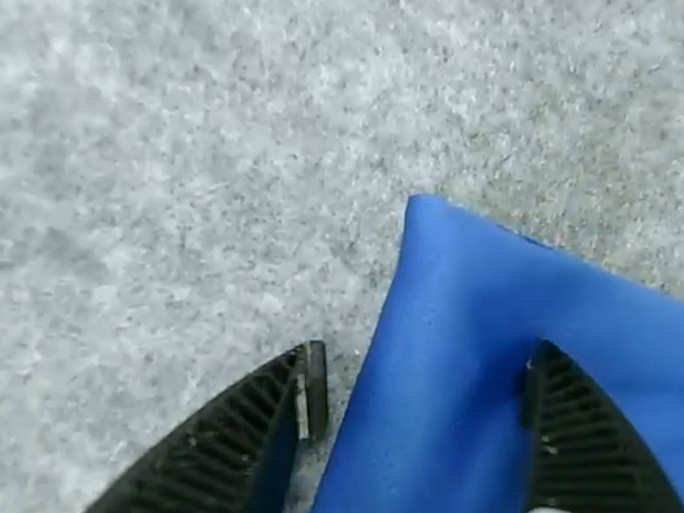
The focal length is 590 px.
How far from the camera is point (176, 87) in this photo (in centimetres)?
12.8

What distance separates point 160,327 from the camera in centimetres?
12.4

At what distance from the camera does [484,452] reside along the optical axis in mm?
122

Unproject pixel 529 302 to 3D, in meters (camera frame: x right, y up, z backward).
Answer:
(0.039, -0.010, -0.123)

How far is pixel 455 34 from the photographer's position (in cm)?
14.4

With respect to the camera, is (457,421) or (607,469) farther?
(457,421)

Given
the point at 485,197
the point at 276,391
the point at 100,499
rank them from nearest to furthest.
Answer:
the point at 100,499
the point at 276,391
the point at 485,197

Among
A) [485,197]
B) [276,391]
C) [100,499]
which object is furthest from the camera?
[485,197]

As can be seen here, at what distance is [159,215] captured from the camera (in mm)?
126

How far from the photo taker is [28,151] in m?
0.121

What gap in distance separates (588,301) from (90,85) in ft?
0.373

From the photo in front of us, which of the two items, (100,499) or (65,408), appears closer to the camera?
(100,499)

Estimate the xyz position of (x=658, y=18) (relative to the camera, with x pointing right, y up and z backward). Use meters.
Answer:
(0.084, 0.063, -0.158)

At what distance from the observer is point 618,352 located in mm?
127

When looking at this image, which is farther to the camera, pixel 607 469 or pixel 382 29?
pixel 382 29

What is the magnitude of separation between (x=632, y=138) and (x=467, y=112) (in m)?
0.046

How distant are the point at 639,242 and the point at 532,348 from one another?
1.96 inches

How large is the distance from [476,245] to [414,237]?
0.013 m

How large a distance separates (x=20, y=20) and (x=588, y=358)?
0.138 metres

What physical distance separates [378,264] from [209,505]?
2.67 inches

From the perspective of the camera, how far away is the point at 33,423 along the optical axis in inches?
4.62

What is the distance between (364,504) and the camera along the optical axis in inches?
4.61

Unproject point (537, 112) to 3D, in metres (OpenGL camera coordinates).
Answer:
(0.049, 0.036, -0.148)
